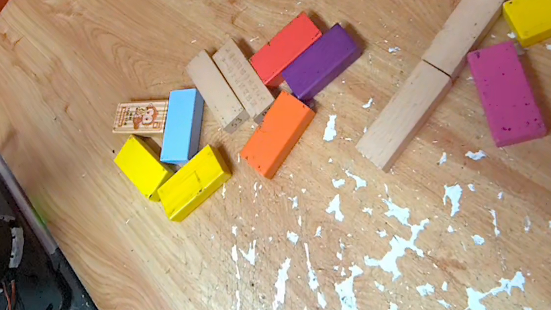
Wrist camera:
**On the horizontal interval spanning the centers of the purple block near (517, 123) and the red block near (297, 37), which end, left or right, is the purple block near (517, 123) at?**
right

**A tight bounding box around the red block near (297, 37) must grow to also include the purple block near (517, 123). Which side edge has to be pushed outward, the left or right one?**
right

